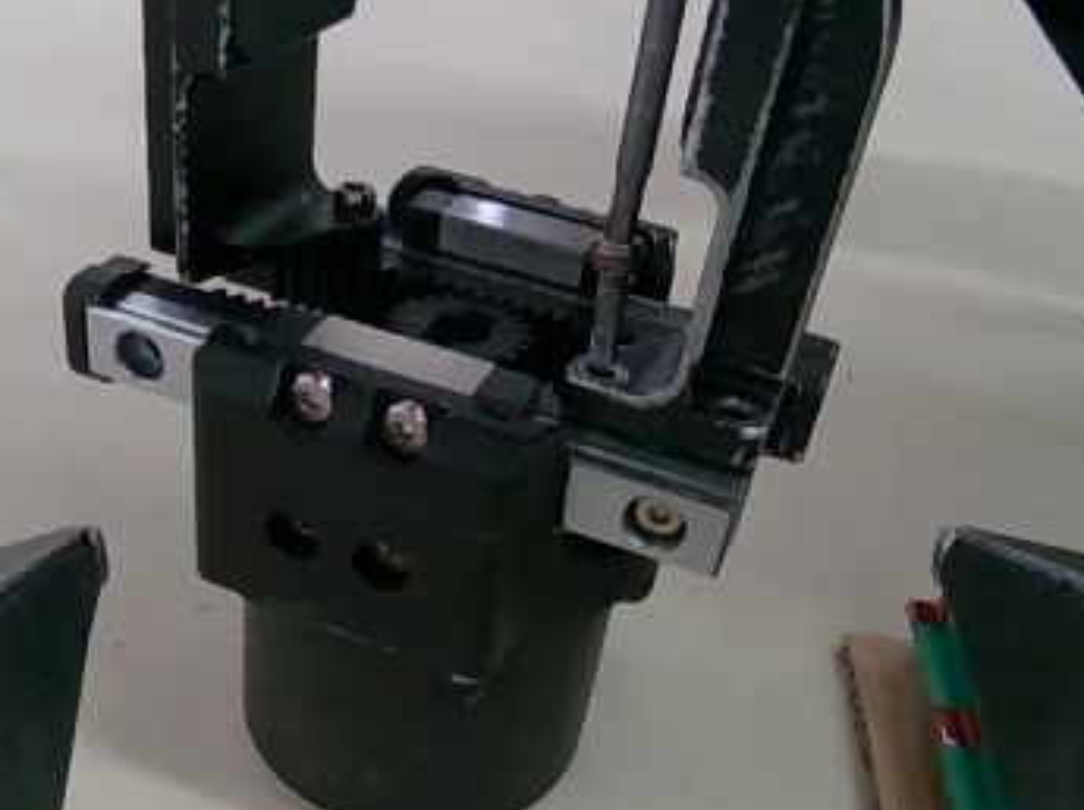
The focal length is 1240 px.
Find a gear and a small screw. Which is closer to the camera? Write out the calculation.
Gear: at (472, 324), depth ≈ 14.7 cm
Small screw: at (403, 419), depth ≈ 11.8 cm
Compare the depths: 11.8 < 14.7
Answer: small screw
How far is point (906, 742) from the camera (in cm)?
17.5
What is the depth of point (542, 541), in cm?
12.5
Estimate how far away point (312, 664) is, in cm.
14.7
